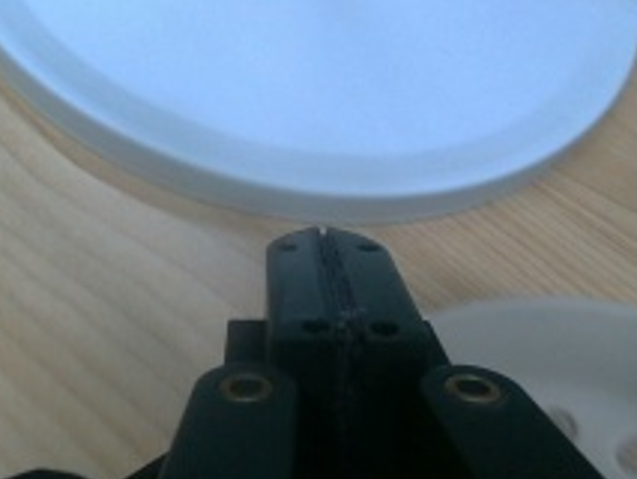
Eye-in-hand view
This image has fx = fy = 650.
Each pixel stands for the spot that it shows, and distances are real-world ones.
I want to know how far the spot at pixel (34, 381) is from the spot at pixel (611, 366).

126mm

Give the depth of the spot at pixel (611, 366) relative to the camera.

153mm

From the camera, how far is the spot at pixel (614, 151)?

192mm

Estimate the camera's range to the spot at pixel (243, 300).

144mm

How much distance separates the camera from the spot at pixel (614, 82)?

190mm

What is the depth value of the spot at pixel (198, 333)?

138mm

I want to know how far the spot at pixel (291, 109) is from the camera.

160mm

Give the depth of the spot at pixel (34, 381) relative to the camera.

125mm

